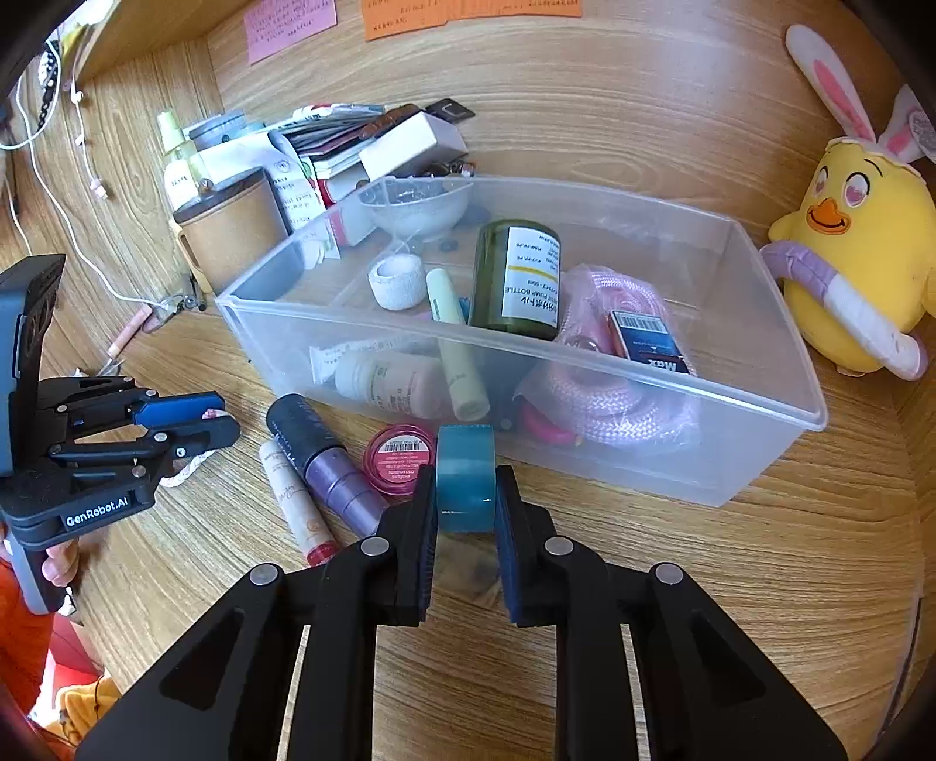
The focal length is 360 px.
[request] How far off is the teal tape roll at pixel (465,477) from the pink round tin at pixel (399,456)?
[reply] approx. 57 mm
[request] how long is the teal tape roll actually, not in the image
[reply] approx. 37 mm
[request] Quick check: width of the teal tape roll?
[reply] approx. 18 mm
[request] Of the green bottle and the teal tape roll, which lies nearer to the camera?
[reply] the teal tape roll
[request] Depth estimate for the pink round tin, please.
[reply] approx. 159 mm
